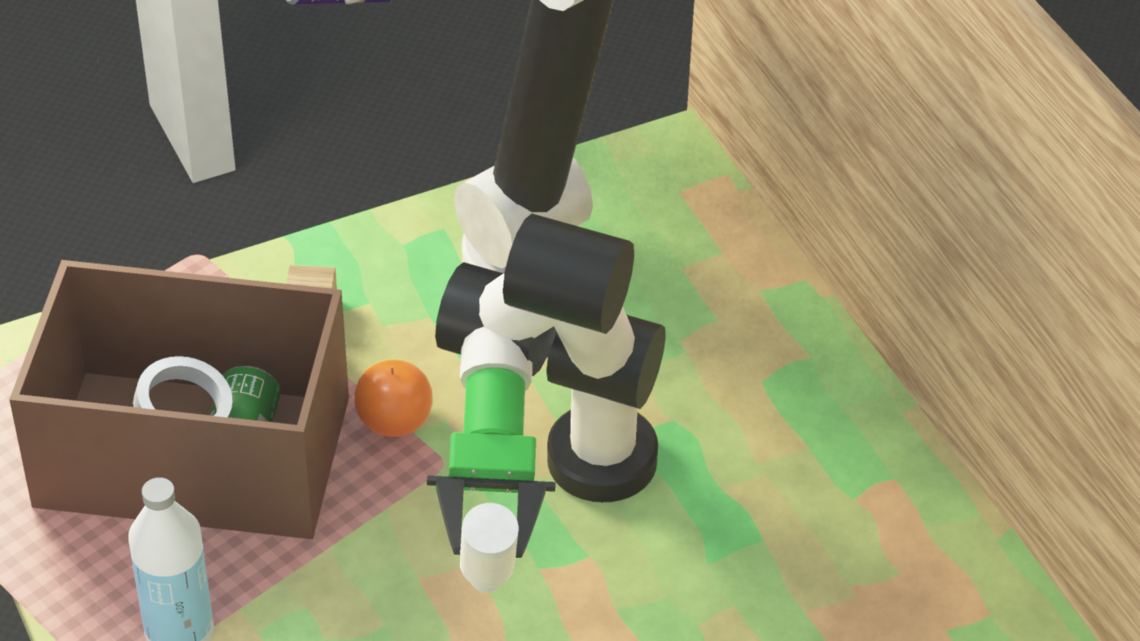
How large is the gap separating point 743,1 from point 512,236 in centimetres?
38.3

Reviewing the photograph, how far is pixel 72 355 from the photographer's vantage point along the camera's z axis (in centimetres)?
278.9

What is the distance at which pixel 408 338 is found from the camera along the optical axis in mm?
2901

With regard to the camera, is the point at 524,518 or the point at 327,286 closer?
the point at 524,518

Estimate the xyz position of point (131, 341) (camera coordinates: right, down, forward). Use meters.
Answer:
(-0.474, 0.022, 2.805)

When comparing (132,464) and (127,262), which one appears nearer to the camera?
(132,464)

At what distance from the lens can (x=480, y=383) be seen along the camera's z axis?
8.144 feet

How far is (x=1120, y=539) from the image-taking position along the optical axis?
2.519m

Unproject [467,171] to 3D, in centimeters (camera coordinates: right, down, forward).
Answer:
(-17.4, -25.4, 442.0)

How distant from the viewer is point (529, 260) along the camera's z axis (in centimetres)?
237.9

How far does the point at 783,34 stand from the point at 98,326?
2.670 feet

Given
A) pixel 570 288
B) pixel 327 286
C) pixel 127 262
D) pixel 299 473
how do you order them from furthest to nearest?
pixel 127 262, pixel 327 286, pixel 299 473, pixel 570 288

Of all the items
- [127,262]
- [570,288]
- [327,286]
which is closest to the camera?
[570,288]

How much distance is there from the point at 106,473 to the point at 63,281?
214 mm

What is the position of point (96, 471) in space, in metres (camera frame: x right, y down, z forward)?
(-0.486, 0.155, 2.666)

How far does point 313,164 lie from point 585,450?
5.924ft

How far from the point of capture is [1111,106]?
2.293 m

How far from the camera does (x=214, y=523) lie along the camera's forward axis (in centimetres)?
270.3

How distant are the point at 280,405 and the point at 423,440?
164 millimetres

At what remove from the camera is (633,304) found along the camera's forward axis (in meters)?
2.944

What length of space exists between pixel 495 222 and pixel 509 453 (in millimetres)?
482

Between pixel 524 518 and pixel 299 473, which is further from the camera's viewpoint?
pixel 299 473

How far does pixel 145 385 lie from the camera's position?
2688mm
